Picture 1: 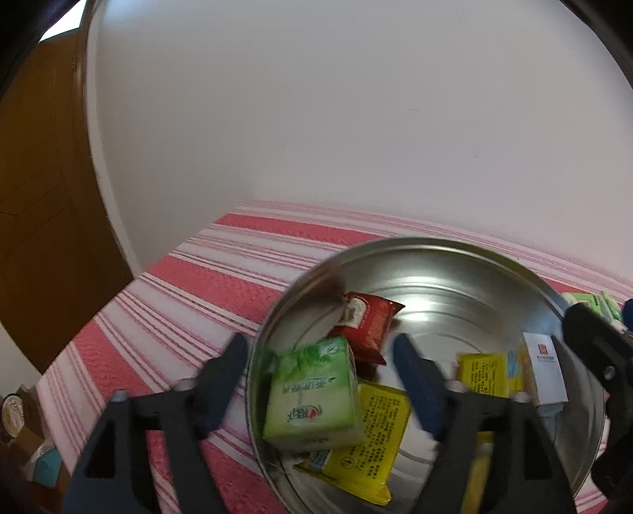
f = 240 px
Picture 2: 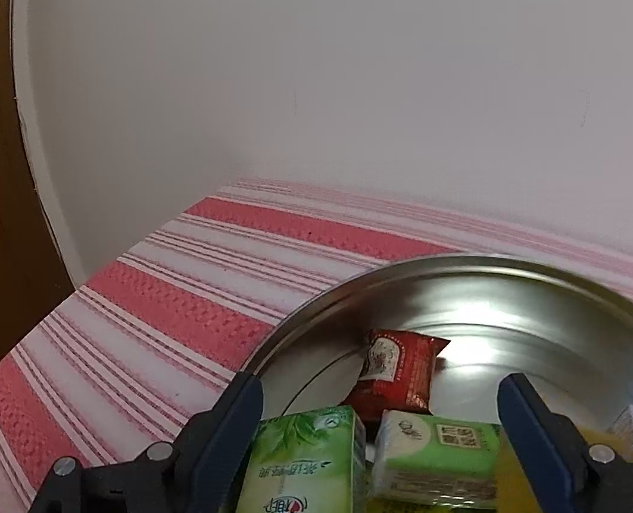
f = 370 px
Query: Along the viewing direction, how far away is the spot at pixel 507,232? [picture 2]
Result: I'd estimate 0.368 metres.
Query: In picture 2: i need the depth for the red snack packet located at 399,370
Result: Approximately 0.186 metres.
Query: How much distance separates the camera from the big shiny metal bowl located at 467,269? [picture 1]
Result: It's roughly 0.211 metres from the lens.
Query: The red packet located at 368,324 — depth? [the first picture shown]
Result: I'd estimate 0.189 metres.
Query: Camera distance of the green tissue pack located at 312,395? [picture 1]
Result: It's about 0.123 metres away.
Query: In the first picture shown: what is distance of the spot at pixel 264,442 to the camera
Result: 0.104 metres.
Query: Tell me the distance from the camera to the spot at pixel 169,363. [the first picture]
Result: Its depth is about 0.201 metres.
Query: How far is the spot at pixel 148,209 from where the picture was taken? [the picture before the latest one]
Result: Somewhere near 0.790 metres.
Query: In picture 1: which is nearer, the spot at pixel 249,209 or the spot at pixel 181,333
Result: The spot at pixel 181,333, I think.
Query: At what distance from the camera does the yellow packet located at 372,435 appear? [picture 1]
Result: I'd estimate 0.118 metres.
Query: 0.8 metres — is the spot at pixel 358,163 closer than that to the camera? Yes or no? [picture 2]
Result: Yes
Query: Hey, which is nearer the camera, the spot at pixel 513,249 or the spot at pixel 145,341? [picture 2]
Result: The closer one is the spot at pixel 145,341.
